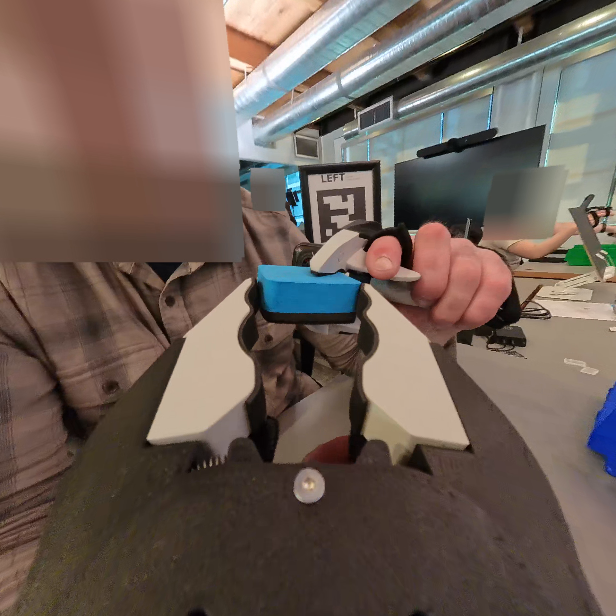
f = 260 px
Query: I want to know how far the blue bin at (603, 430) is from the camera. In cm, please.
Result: about 29.3 cm
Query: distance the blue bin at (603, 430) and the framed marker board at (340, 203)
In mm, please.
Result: about 709 mm
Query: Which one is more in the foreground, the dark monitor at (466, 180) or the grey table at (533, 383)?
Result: the grey table
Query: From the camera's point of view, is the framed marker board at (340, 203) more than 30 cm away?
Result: yep
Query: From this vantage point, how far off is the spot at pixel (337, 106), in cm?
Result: about 373.6 cm
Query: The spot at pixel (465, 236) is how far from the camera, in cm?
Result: about 165.2 cm
